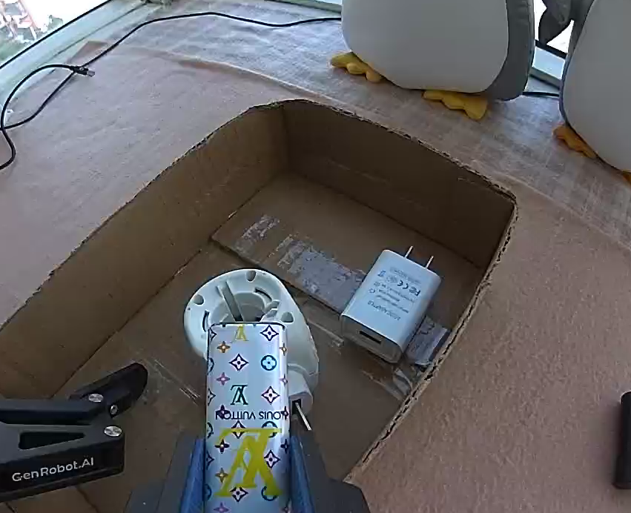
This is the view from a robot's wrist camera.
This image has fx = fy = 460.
Q1. For this image, determine the depth of the point at 528,358.
A1. 9.3 in.

Q2. Less than 30 in from the camera: is that where the point at 393,11 is?
A2. Yep.

Q3. Which is closer: the point at 202,200, the point at 489,470?
A3. The point at 489,470.

